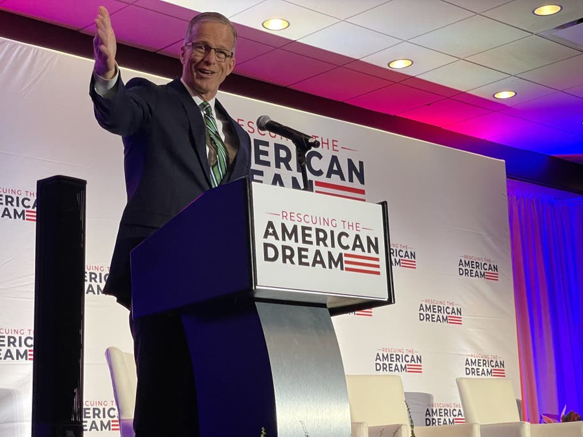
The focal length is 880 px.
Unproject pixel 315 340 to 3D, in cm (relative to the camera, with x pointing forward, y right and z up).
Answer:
(159, 4, -22)

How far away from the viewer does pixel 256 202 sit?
4.88ft

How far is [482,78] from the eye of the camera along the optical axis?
21.8ft

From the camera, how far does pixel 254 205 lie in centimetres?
148

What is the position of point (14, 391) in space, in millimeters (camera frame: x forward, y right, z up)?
(4256, -1355, -847)

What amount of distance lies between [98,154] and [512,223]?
4.83 meters

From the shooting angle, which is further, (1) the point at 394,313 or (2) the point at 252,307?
(1) the point at 394,313

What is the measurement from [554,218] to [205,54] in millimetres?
7623

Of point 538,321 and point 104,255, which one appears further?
point 538,321

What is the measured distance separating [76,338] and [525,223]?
7.09 m

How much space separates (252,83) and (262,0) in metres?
1.38

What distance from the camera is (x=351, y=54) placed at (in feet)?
20.0

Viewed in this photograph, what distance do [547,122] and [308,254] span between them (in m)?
6.66

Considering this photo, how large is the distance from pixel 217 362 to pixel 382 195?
485 cm

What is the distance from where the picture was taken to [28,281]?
4471 mm

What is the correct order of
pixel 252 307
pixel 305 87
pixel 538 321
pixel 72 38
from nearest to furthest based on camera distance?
pixel 252 307
pixel 72 38
pixel 305 87
pixel 538 321

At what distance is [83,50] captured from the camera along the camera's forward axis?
18.5ft

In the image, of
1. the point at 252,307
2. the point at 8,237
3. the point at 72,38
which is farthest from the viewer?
the point at 72,38

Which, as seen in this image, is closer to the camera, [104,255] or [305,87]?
[104,255]

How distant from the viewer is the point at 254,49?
5.98m

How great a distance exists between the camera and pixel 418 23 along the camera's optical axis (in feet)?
18.5

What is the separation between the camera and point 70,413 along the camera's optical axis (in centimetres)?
209

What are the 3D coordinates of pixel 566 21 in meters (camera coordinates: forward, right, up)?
(5.66, 1.75, 1.26)
